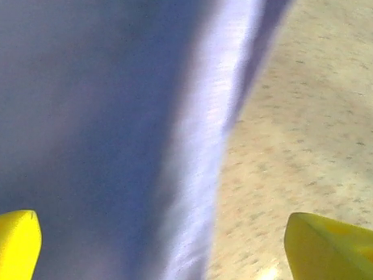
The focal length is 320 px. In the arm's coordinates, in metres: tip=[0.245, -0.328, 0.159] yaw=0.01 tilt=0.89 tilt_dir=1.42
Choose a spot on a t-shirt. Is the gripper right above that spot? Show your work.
T-shirt: at (60, 82)
Going straight down, the gripper lands at: (124, 239)
Error right in the picture ~ -0.058 m
Error up in the picture ~ 0.121 m
Picture right, in the arm's axes = (cos(yaw), sin(yaw)) = (cos(0.01), sin(0.01)) = (1.000, 0.010)
Picture up, in the arm's axes = (-sin(yaw), cos(yaw)) = (-0.010, 1.000)
Move = error right * picture right + error up * picture up = -0.058 * (1.000, 0.010) + 0.121 * (-0.010, 1.000) = (-0.059, 0.120) m
Goal = tip + move = (0.245, -0.328) + (-0.059, 0.120) = (0.186, -0.208) m
Length of the move = sqrt((-0.059)**2 + 0.120**2) = 0.134 m
Lined up (within 0.02 m)? 0.134 >= 0.02, so no
